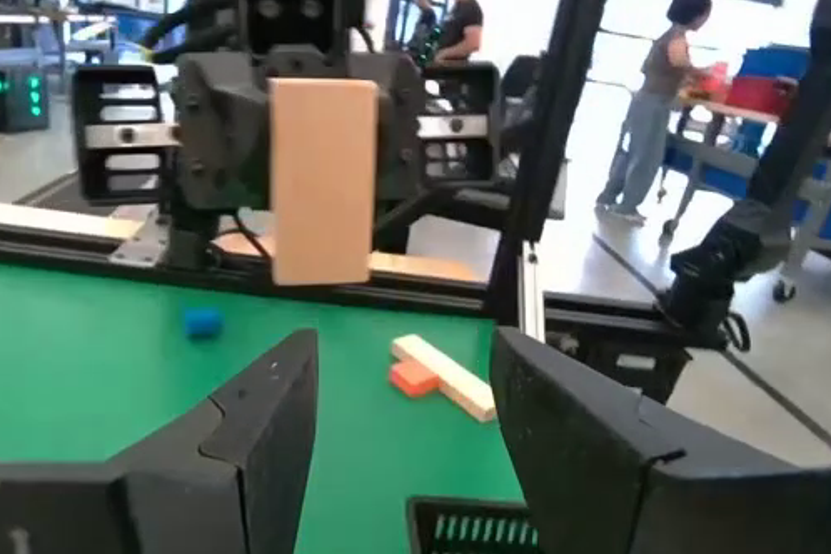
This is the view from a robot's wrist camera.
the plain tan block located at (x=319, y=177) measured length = 2.5 in
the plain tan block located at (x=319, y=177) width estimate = 1.3 in
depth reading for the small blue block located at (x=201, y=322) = 19.8 in
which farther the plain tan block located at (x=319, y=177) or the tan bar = The tan bar
